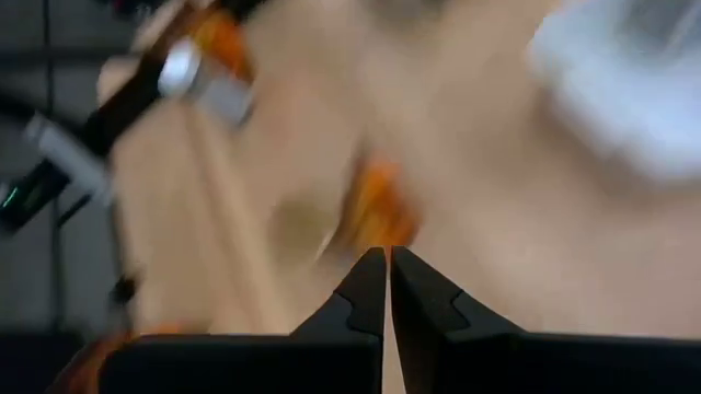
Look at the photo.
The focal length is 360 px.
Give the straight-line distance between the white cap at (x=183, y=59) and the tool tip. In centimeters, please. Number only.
37.8

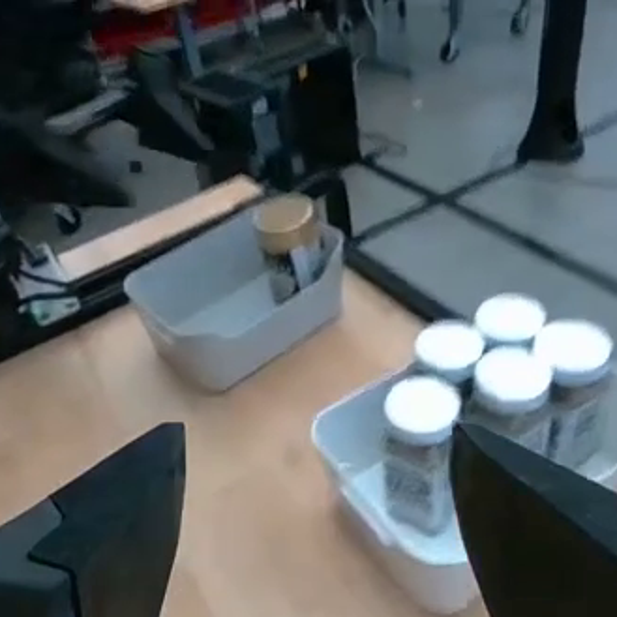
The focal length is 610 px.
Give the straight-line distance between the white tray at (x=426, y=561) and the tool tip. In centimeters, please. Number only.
26.2

